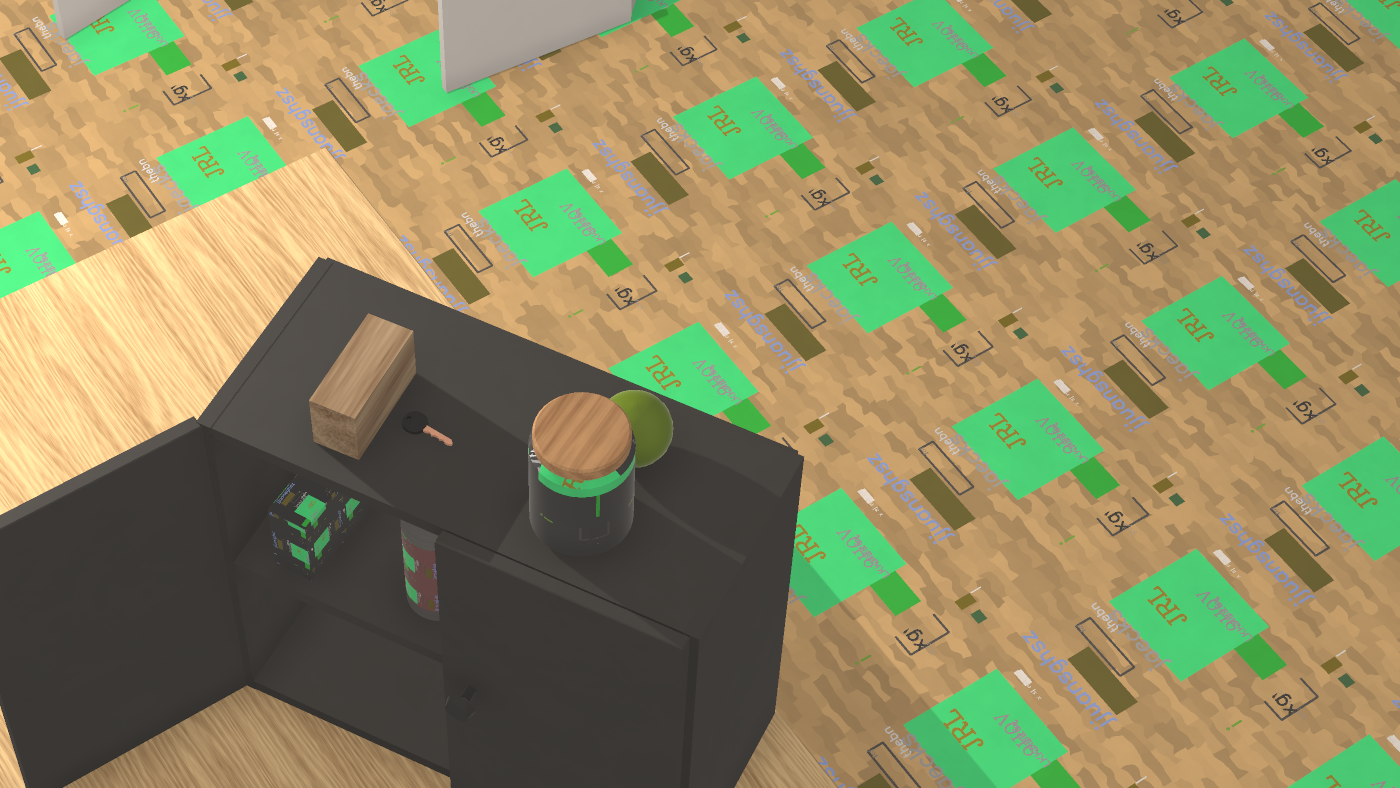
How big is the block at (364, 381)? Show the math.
Physical size ≈ 12.2 cm
Edges: (323, 445), (401, 327)
Size in pixels = sqrt((401 - 323)^2 + (445 - 327)^2) = 141 px
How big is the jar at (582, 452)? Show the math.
Physical size ≈ 14.3 cm
Edges: (582, 392), (582, 556)
Size in pixels = 556 - 392 = 164 px
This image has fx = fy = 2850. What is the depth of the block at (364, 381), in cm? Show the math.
Depth = focal length * physical size / size in pixels = 2850 * 12.2 / 141 = 246.6 cm
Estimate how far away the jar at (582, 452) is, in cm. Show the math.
Depth = focal length * physical size / size in pixels = 2850 * 14.3 / 164 = 248.5 cm
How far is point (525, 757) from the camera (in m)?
2.620
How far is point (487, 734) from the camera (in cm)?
262.0
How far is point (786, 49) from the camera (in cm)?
425.2
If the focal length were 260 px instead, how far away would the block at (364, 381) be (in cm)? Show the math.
Depth = focal length * physical size / size in pixels = 260 * 12.2 / 141 = 22.5 cm
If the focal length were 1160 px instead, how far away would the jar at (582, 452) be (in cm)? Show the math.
Depth = focal length * physical size / size in pixels = 1160 * 14.3 / 164 = 101.1 cm
